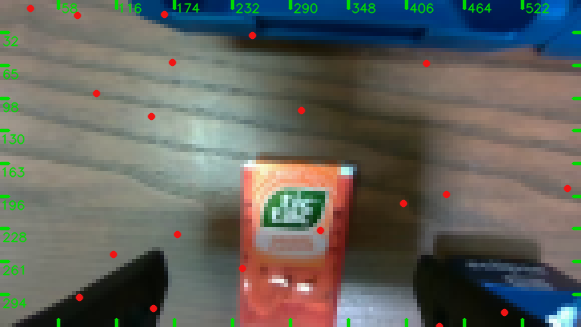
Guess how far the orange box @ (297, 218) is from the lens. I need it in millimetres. Somewhere near 99 mm.
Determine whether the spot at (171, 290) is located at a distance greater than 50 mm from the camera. Yes.
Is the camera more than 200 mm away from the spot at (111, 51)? No.
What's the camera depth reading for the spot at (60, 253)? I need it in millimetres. About 120 mm from the camera.
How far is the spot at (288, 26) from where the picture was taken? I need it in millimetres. Around 82 mm.
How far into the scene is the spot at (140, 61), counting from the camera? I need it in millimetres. Maybe 110 mm.
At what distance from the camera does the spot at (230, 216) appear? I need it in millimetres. 117 mm.
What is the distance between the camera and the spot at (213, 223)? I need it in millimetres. It's 117 mm away.
